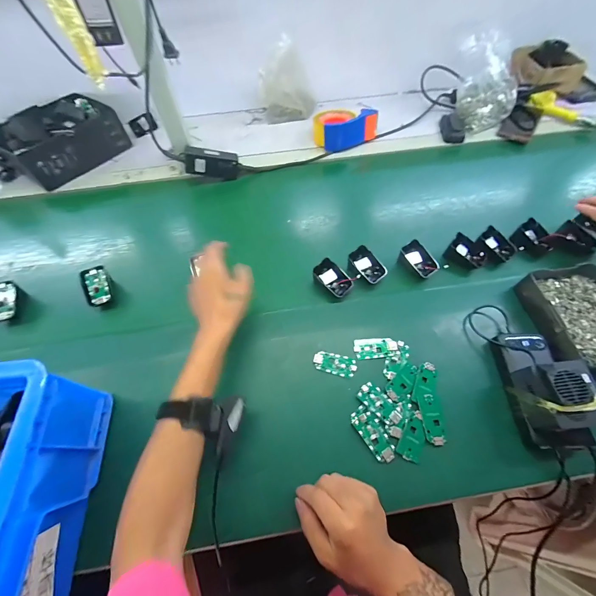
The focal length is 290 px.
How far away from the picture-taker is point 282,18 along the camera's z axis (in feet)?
3.933

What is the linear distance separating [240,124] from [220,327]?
2.304 feet

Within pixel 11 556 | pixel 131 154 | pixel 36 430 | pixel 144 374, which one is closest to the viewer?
pixel 11 556

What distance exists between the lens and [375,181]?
3.152ft

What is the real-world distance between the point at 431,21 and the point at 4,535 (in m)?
1.672

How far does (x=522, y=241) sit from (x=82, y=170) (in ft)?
3.225

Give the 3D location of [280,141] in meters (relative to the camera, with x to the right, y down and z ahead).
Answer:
(-0.048, -0.436, 0.797)

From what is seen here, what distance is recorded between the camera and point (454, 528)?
1.620 feet

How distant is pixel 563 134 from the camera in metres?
0.736

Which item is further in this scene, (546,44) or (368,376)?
(546,44)

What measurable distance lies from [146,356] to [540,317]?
0.734 meters

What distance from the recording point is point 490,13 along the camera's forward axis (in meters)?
0.954

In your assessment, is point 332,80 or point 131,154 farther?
point 332,80

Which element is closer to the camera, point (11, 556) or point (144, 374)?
point (11, 556)

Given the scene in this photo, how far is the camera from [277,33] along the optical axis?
4.060 ft

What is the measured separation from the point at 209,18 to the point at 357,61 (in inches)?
26.06

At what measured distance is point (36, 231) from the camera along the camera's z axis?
0.771 meters

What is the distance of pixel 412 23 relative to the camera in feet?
3.645

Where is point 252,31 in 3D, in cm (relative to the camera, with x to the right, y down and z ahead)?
(-19.6, -114.2, 123.0)

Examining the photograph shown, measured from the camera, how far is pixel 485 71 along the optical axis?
73.3 cm

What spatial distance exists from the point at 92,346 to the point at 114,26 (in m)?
0.545

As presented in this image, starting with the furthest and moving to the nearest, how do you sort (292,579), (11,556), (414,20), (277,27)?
(277,27) → (414,20) → (292,579) → (11,556)

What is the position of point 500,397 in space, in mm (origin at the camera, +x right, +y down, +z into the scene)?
(299, 147, 424)
